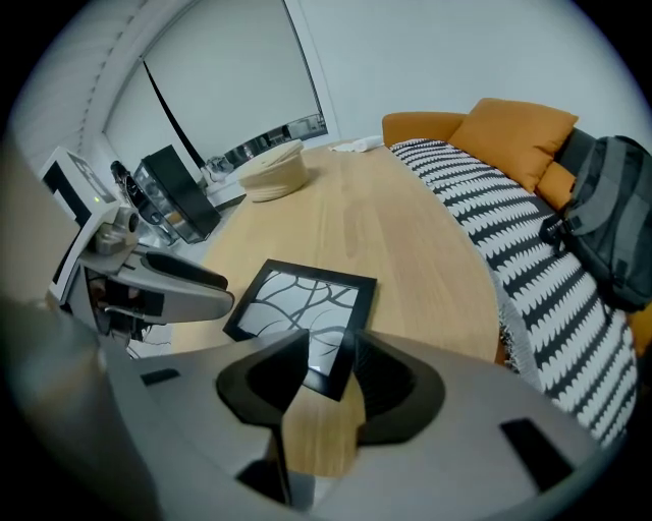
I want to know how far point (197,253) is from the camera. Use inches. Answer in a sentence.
In this image, the depth of point (197,253) is roughly 55.2 inches.
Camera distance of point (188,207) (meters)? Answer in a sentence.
In this image, the depth of point (188,207) is roughly 1.308 meters.
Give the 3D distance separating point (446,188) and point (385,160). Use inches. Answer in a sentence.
Measured in 3D, the distance from point (446,188) to point (385,160) is 7.6 inches.
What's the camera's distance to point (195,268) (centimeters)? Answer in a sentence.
The distance between the lens and point (195,268) is 13.9 centimeters.
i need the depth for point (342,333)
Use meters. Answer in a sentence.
In camera coordinates, point (342,333) has a depth of 0.126 meters.
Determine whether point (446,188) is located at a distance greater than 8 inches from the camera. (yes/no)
Yes
